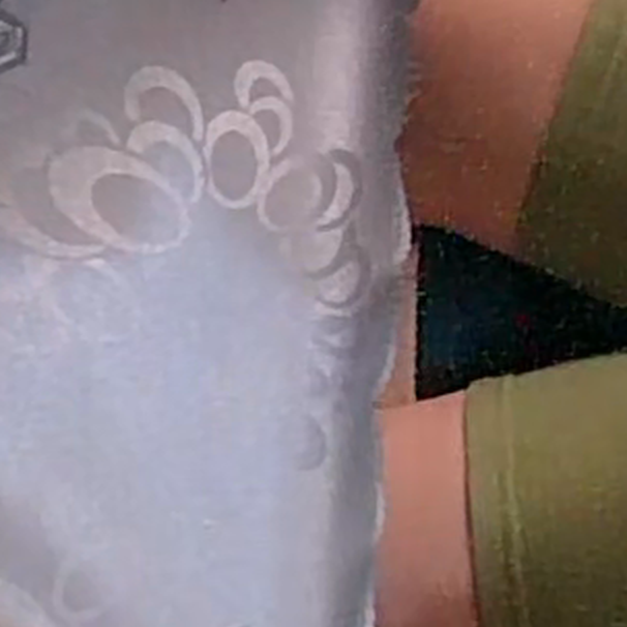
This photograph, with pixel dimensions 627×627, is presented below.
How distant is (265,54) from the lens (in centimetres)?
28.5

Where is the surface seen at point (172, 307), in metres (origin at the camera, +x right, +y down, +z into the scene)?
(-0.033, -0.002, 0.276)

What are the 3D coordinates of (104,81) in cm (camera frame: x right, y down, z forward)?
(-5.2, -5.7, 28.3)

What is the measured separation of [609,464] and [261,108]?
27.5 centimetres

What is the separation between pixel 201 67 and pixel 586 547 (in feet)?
0.956

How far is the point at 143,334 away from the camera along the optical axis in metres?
0.275

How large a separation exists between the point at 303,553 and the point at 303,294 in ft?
0.194

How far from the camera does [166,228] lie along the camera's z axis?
0.913 feet

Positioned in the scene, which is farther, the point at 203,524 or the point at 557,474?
the point at 557,474

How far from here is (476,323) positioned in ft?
1.827

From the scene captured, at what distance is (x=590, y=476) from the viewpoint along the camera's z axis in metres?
0.495

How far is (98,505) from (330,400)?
5.8cm

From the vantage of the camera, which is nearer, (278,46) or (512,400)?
(278,46)

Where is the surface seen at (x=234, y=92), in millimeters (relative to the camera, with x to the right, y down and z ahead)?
(-19, -55, 283)

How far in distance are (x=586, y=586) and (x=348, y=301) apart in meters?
0.253

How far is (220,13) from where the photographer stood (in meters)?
0.285

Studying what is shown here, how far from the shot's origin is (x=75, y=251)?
27.7 cm

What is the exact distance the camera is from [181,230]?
0.913 ft

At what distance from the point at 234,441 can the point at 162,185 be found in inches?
2.49

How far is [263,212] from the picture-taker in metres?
0.279

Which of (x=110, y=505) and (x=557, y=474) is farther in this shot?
(x=557, y=474)
